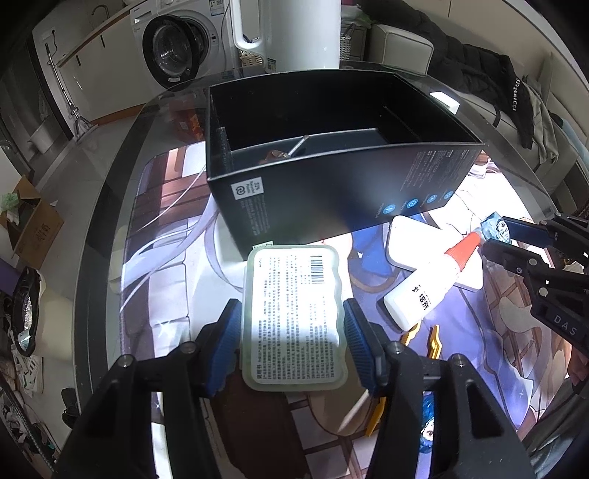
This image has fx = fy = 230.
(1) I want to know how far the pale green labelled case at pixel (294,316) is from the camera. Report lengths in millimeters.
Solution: 110mm.
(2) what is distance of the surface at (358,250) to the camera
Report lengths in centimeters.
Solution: 14.9cm.
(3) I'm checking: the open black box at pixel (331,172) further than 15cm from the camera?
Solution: No.
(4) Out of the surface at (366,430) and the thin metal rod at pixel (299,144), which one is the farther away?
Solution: The thin metal rod at pixel (299,144).
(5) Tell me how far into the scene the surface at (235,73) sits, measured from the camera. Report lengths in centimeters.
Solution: 34.9cm.
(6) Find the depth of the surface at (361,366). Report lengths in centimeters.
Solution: 8.1cm.
